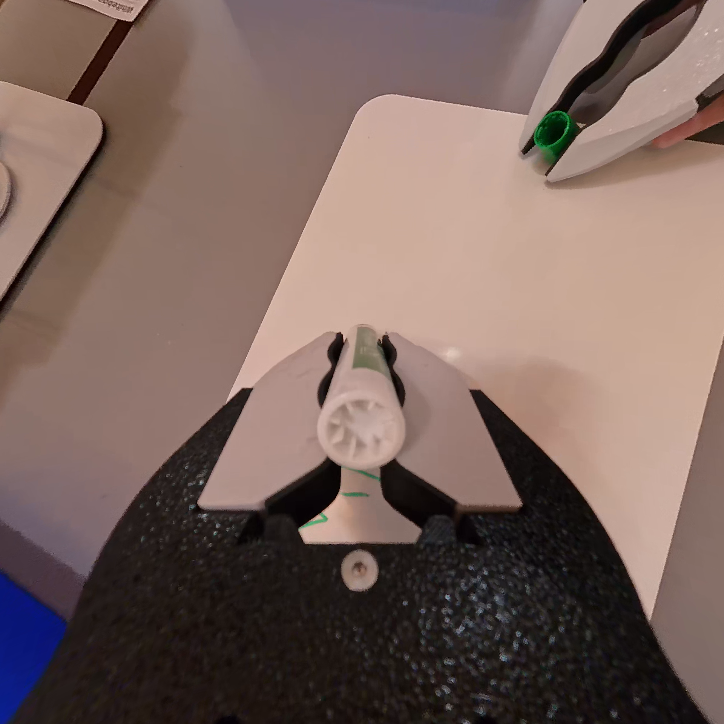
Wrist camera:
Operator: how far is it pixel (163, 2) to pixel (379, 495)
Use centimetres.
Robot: ~44.0 cm
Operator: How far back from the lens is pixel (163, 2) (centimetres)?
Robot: It's about 26.6 cm away.
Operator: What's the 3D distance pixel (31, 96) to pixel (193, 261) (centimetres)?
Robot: 24.4 cm
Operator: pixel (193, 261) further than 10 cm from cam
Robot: Yes.
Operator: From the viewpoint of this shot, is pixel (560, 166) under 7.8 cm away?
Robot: No.
